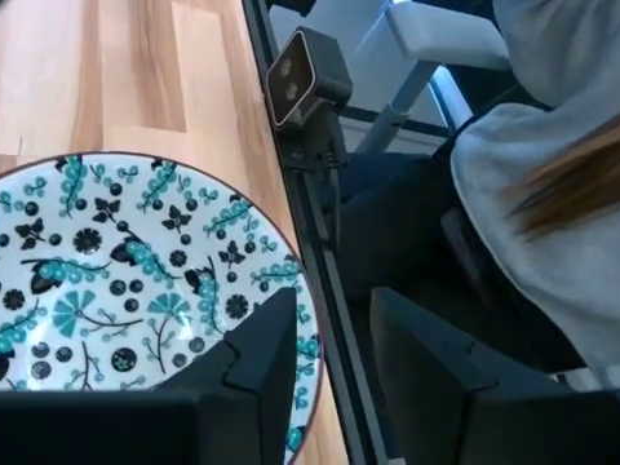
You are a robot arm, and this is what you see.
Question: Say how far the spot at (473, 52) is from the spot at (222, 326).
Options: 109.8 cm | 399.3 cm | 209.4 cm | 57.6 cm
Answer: 57.6 cm

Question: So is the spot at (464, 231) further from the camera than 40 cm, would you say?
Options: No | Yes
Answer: Yes

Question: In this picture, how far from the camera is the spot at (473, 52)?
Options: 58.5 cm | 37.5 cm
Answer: 58.5 cm

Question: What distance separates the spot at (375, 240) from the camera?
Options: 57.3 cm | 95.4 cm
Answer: 57.3 cm

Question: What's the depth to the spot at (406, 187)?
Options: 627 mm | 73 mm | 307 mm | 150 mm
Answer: 627 mm

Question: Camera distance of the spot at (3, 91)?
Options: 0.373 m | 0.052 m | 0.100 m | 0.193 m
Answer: 0.193 m

